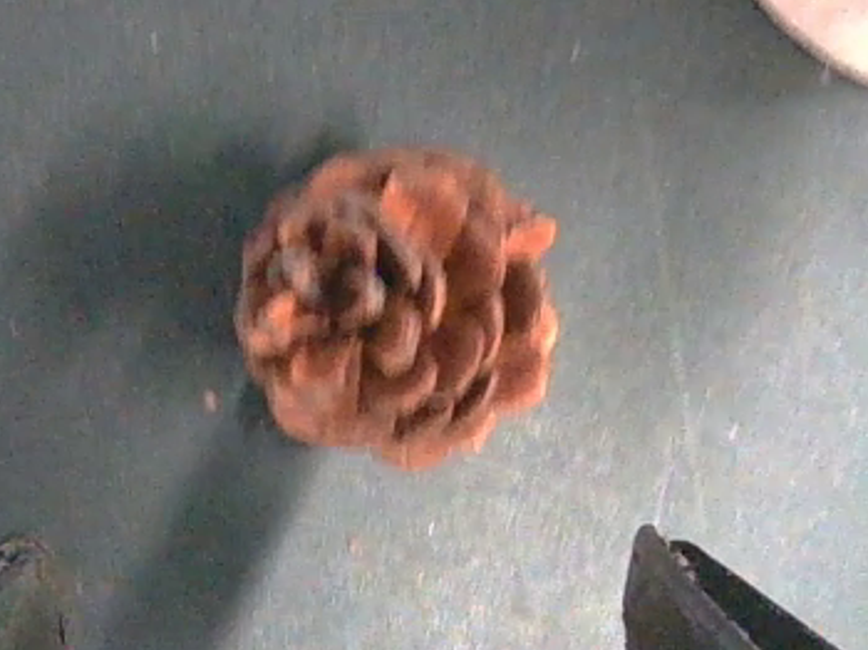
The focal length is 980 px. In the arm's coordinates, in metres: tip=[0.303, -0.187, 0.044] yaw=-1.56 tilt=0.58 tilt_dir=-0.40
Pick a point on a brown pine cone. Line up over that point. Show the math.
Brown pine cone: pixel (395, 308)
Going straight down, the gripper lands at: (280, 519)
Error right in the image ≈ 0.004 m
Error up in the image ≈ 0.028 m
Image right, in the arm's axes = (cos(yaw), sin(yaw)) = (cos(-1.56), sin(-1.56)) = (0.011, -1.000)
Image up, in the arm's axes = (-sin(yaw), cos(yaw)) = (1.000, 0.011)
Move = error right * image right + error up * image up = 0.004 * (0.011, -1.000) + 0.028 * (1.000, 0.011) = (0.028, -0.004) m
Target = tip + move = (0.303, -0.187) + (0.028, -0.004) = (0.331, -0.191) m
Length of the move = sqrt(0.028^2 + (-0.004)^2) = 0.028 m
Already lined up (within 0.02 m)? 0.028 >= 0.02, so no
